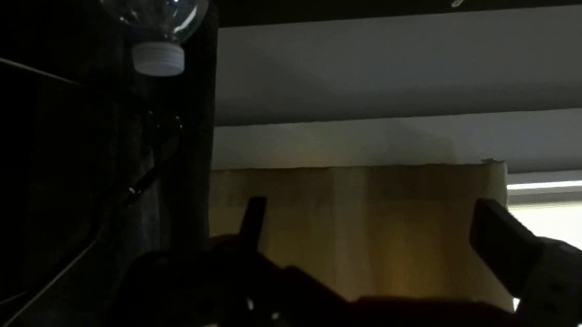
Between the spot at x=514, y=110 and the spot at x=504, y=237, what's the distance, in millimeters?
904 mm
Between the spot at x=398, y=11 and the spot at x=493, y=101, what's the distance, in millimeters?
412 mm
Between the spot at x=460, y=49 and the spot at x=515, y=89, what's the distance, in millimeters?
163 mm
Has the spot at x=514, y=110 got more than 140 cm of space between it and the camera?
No
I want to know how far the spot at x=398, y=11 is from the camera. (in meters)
0.64 m
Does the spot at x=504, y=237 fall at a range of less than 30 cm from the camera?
Yes
